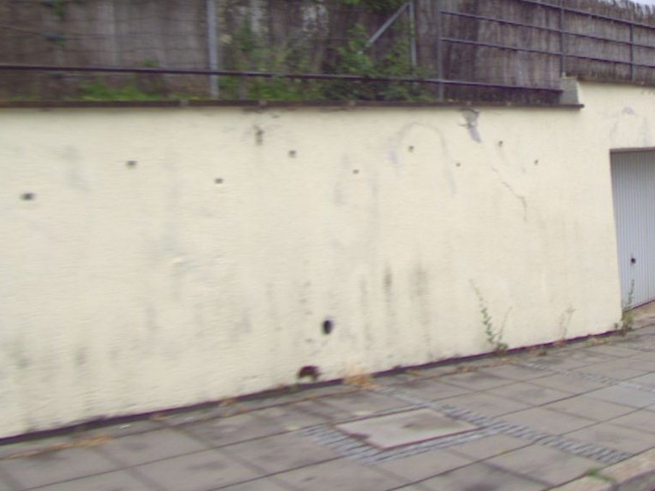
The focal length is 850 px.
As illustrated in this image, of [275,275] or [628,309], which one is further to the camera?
[628,309]

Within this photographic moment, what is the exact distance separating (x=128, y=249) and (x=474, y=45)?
3.99 meters

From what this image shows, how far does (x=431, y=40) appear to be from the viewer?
7335mm

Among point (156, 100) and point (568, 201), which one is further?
point (568, 201)

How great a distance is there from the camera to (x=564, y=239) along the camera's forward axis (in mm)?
8212

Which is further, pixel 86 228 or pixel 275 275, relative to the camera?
pixel 275 275

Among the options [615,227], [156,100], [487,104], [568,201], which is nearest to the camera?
[156,100]

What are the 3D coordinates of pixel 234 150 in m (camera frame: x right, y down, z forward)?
(-0.60, -0.60, 5.63)

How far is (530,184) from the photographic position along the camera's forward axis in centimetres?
781

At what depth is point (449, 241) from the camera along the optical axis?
700cm

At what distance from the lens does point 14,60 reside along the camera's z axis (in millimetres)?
5200

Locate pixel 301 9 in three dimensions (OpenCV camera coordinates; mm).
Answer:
(-199, -1795, 6637)

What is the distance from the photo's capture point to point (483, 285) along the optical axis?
23.9ft

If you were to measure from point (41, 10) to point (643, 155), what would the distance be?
25.1 feet

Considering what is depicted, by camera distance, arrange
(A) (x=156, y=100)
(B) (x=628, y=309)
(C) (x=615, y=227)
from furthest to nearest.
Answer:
(C) (x=615, y=227) > (B) (x=628, y=309) > (A) (x=156, y=100)

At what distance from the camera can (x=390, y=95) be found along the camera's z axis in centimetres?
690

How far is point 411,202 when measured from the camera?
22.0 feet

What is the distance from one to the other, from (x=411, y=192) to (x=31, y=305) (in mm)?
3049

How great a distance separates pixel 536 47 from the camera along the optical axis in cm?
820

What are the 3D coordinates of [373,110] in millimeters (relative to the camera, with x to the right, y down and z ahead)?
(361, -998, 6425)

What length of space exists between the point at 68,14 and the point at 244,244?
1.79 meters

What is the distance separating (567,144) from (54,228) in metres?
5.27

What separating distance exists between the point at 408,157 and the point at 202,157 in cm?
188
